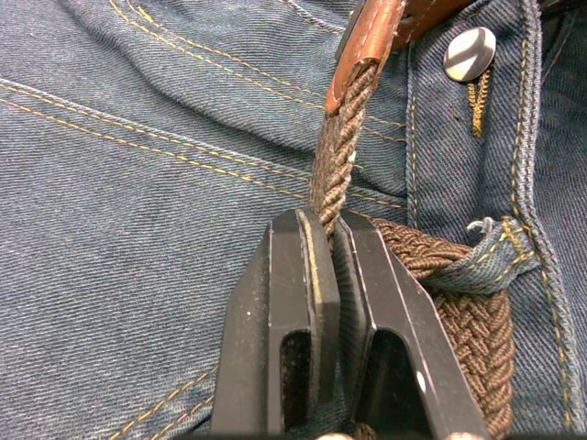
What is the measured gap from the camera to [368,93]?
8.0 cm

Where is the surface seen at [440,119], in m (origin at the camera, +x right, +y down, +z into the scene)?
(0.045, -0.029, 0.110)

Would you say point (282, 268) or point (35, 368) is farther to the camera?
point (35, 368)

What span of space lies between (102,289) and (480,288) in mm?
104

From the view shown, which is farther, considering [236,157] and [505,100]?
[236,157]

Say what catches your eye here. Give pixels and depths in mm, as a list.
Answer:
- braided belt [334,174]: 79 mm

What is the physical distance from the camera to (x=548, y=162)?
0.116 metres

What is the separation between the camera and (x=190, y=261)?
4.43 inches

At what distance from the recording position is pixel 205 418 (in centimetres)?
9.3

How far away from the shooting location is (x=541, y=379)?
0.267 ft

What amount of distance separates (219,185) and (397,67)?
0.075 metres

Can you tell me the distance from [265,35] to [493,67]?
0.280 ft

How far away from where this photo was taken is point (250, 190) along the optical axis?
0.121 meters

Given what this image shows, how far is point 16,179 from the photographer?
125 mm

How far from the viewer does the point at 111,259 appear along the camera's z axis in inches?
4.45

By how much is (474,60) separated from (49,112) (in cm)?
14.8

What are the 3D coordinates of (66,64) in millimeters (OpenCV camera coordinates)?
(-91, -61, 146)

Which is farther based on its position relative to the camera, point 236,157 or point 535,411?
point 236,157
